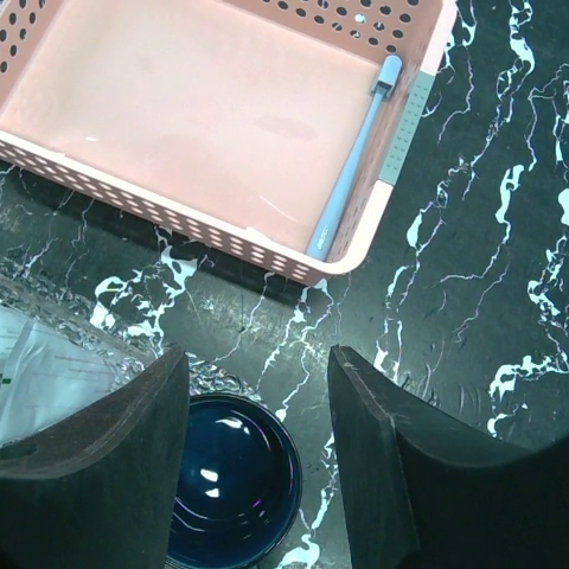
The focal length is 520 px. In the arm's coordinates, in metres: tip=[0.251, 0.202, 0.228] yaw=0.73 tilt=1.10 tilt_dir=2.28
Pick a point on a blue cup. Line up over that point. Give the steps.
Blue cup: at (238, 477)
Spot straight below the gripper: (240, 385)
Error right in the image ≈ -0.001 m
Error up in the image ≈ -0.060 m
Image right, in the arm's axes = (cos(yaw), sin(yaw)) = (cos(0.73), sin(0.73)) = (0.745, 0.667)
Image up, in the arm's axes = (-sin(yaw), cos(yaw)) = (-0.667, 0.745)
Move = error right * image right + error up * image up = -0.001 * (0.745, 0.667) + (-0.060) * (-0.667, 0.745) = (0.039, -0.045) m
Target = tip + move = (0.251, 0.202) + (0.039, -0.045) = (0.290, 0.157) m
Length of the move = sqrt(0.039^2 + (-0.045)^2) = 0.060 m
Lined up before moving (within 0.02 m)? 0.060 >= 0.02, so no
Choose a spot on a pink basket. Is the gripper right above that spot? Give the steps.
Pink basket: at (179, 106)
Spot straight below the gripper: (240, 385)
Error right in the image ≈ -0.046 m
Error up in the image ≈ 0.209 m
Image right, in the arm's axes = (cos(yaw), sin(yaw)) = (cos(0.73), sin(0.73)) = (0.745, 0.667)
Image up, in the arm's axes = (-sin(yaw), cos(yaw)) = (-0.667, 0.745)
Move = error right * image right + error up * image up = -0.046 * (0.745, 0.667) + 0.209 * (-0.667, 0.745) = (-0.174, 0.125) m
Target = tip + move = (0.251, 0.202) + (-0.174, 0.125) = (0.077, 0.327) m
Length of the move = sqrt((-0.174)^2 + 0.125^2) = 0.214 m
Lined up (within 0.02 m)? 0.214 >= 0.02, so no
